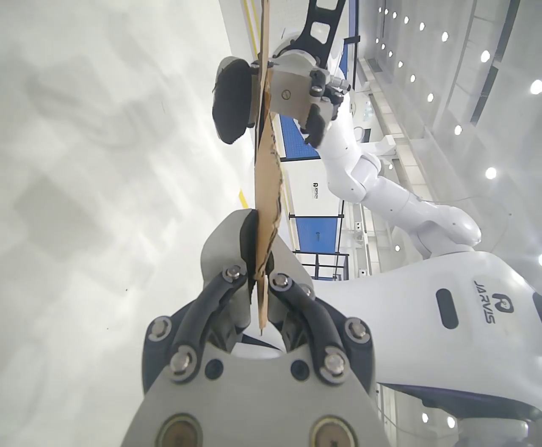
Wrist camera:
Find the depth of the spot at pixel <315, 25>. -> 19.9 cm
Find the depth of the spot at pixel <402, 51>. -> 495.7 cm
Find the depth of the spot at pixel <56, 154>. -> 16.9 cm
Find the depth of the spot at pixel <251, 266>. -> 11.3 cm
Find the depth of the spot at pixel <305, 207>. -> 413.9 cm
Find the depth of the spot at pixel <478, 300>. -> 29.6 cm
